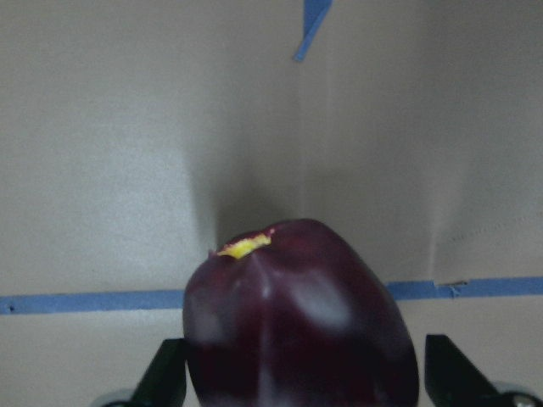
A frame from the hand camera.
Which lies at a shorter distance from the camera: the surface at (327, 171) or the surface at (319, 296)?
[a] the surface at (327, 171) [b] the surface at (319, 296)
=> [b] the surface at (319, 296)
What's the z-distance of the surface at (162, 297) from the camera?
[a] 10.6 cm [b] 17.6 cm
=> [b] 17.6 cm
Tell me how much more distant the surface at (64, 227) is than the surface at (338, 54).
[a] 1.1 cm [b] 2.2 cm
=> [b] 2.2 cm
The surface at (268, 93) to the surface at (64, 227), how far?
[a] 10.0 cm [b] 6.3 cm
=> [a] 10.0 cm
